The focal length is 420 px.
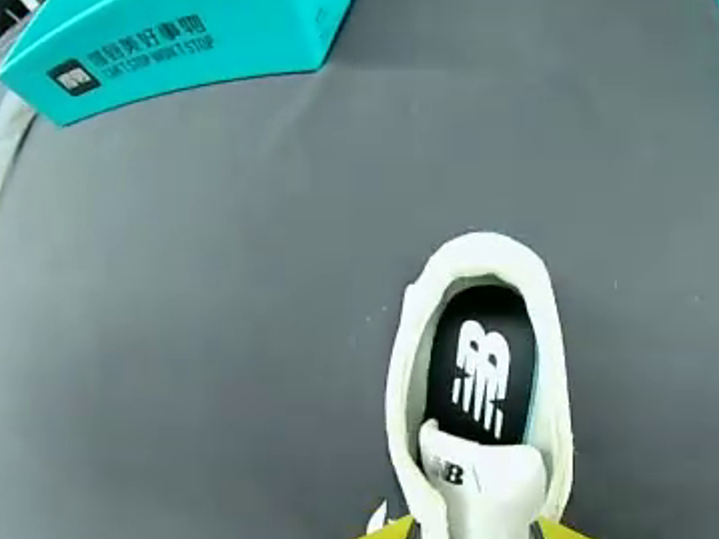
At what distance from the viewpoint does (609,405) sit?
22.1 cm

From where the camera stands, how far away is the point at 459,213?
0.27 m

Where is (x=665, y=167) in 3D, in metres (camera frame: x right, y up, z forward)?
(0.223, 0.093, 0.255)

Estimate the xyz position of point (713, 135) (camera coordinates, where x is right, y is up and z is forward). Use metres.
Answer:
(0.284, 0.139, 0.255)

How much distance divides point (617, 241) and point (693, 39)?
28.0cm

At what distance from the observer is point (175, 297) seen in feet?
1.00

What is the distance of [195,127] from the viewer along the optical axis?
34.6cm

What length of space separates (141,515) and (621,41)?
578mm

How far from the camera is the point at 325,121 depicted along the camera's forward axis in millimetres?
315

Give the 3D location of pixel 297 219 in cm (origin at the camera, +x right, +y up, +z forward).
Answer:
(-4.5, 3.6, 29.6)

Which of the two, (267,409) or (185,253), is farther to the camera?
(185,253)

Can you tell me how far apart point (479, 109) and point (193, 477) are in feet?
1.11

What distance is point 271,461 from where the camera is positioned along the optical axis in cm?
25.7

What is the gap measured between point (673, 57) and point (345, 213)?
33.6 cm

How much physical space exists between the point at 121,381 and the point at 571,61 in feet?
1.47

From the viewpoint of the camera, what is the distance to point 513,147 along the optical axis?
0.28 meters

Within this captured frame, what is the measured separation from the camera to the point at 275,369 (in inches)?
10.70

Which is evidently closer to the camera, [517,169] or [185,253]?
[517,169]

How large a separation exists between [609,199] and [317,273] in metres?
0.21

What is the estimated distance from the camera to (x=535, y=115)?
0.934ft

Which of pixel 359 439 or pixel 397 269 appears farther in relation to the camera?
pixel 397 269
